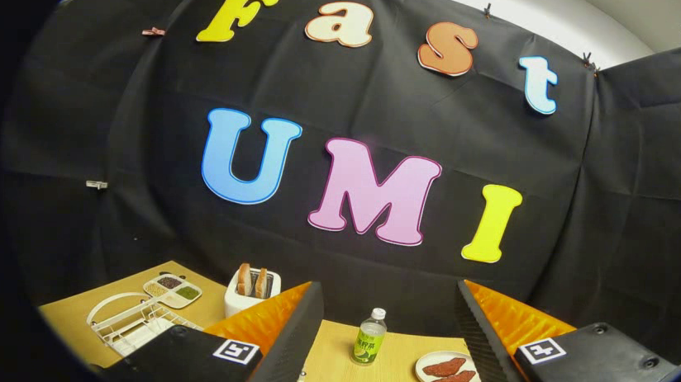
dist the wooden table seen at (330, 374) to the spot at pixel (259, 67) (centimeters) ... 96.2
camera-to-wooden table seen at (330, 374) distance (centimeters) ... 46.7
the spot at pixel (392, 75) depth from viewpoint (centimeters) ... 71.4
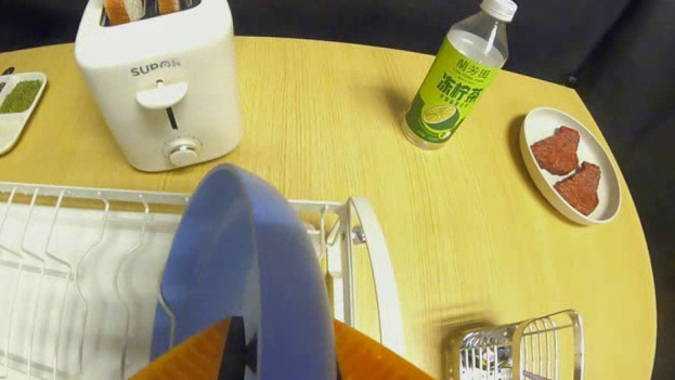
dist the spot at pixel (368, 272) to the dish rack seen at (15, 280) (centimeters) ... 31.9
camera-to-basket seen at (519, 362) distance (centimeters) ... 18.9
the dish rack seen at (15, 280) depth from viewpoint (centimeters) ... 20.5
